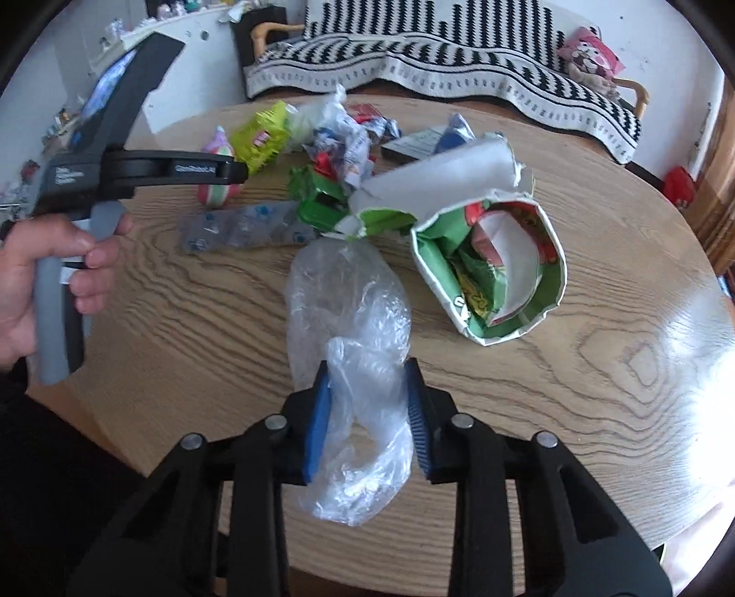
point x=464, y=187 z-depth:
13.2 centimeters.
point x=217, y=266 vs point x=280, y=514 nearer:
Point x=280, y=514.
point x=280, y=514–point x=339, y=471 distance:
5.3 centimeters.
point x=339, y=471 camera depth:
9.6 centimeters.
